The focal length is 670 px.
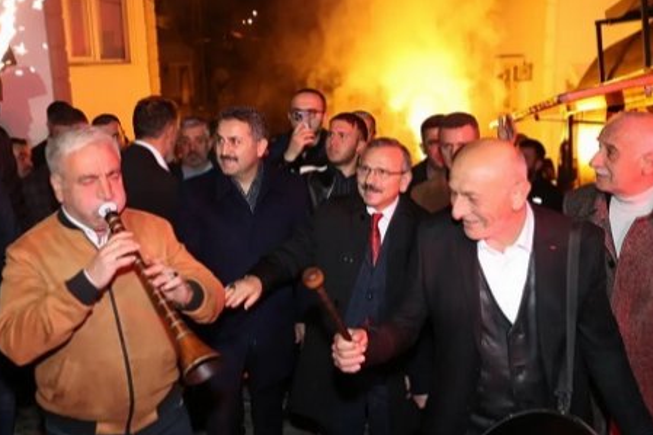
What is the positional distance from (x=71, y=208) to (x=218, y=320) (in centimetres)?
168

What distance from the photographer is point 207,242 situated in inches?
182

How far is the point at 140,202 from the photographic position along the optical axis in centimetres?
510

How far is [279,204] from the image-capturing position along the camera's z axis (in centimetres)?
473

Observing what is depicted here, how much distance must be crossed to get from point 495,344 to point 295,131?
3361 millimetres

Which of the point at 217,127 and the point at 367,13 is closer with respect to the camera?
the point at 217,127

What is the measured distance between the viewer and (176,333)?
3.03 m

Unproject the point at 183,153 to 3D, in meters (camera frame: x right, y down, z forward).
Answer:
(-1.48, -0.66, 6.87)

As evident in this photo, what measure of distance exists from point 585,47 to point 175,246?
1903 centimetres

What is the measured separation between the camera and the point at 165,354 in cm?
332

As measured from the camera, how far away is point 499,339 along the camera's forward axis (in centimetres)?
345

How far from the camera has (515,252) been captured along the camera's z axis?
3494 millimetres

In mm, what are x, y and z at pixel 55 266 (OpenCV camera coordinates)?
(-1286, 235, 3124)

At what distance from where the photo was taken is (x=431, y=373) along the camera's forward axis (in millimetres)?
4450

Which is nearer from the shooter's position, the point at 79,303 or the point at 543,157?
the point at 79,303

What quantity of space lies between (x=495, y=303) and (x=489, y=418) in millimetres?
607

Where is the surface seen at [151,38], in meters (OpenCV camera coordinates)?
(-4.97, -5.08, 18.85)

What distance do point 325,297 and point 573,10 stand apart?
1921cm

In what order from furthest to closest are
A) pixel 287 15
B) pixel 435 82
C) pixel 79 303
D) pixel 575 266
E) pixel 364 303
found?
1. pixel 287 15
2. pixel 435 82
3. pixel 364 303
4. pixel 575 266
5. pixel 79 303

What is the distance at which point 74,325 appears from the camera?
2.88 meters

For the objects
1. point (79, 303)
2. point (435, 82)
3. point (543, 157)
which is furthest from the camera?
point (435, 82)

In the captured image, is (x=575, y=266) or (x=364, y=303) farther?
(x=364, y=303)

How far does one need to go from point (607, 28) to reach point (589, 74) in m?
8.19
